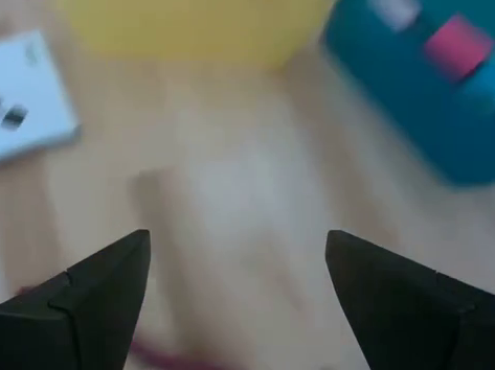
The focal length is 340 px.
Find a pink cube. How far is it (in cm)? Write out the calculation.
Location: (458, 47)
Edges: (440, 28), (478, 66)
Apparent span = sqrt((478 - 440)^2 + (66 - 28)^2) = 54 px
Real span: about 3.9 cm
Depth = focal length * real span / apparent span = 340 * 3.9 / 54 = 24.6 cm
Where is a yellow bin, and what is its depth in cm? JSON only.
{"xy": [232, 28], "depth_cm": 23.2}
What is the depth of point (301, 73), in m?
0.275
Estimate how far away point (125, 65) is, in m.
0.261
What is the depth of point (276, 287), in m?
0.226
